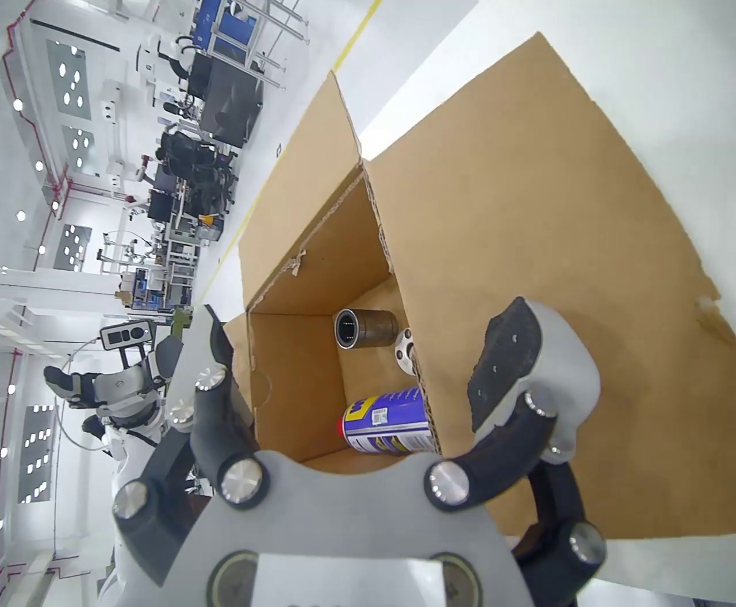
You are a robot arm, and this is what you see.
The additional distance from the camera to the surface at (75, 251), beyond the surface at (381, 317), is four hundred fifty-eight centimetres.
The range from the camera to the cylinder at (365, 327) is thirty-five centimetres.
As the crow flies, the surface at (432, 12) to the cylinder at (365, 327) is one hundred seventy-five centimetres.
